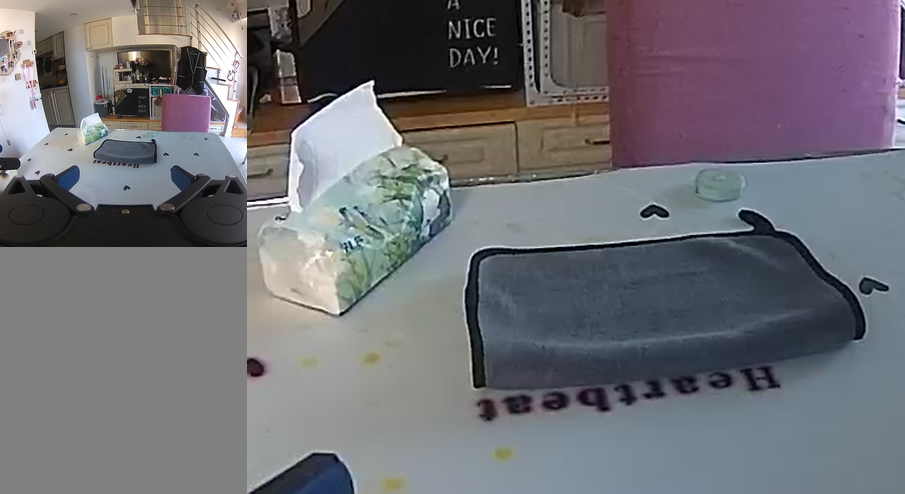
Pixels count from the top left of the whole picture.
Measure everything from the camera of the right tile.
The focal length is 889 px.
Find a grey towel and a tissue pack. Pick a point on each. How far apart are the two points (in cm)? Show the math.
Grey towel: pixel (656, 309), depth ≈ 70.3 cm
Tissue pack: pixel (353, 226), depth ≈ 69.1 cm
Gap across the image ≈ 25.4 cm
Depth gap = 70.3 - 69.1 = 1.2 cm
Distance = √(gap across the image² + depth gap²) = √(25.4² + 1.2²) = 25.4 cm
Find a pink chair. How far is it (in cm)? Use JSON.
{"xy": [755, 48], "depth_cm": 208.3}
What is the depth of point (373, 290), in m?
0.730
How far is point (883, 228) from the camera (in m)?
0.838
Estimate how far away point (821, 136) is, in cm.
223.5
